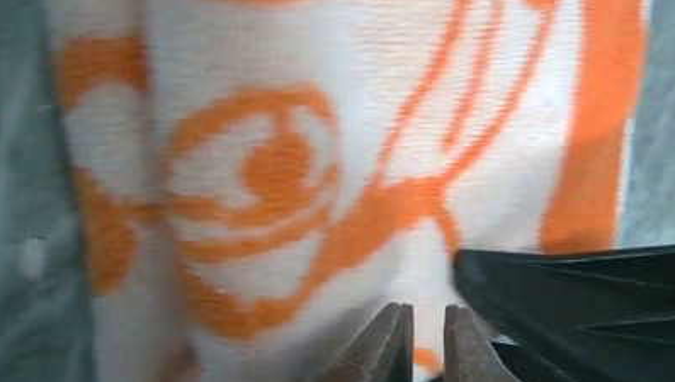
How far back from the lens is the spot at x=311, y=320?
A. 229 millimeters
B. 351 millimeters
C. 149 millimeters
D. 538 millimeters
C
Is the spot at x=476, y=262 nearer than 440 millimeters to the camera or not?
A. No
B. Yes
B
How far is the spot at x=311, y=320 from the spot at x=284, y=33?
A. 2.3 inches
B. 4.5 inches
A
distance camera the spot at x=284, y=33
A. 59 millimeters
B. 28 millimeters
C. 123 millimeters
C
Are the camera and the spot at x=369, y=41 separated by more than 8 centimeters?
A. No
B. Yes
B
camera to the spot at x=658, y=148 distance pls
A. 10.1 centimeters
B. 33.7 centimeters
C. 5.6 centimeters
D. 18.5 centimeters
B
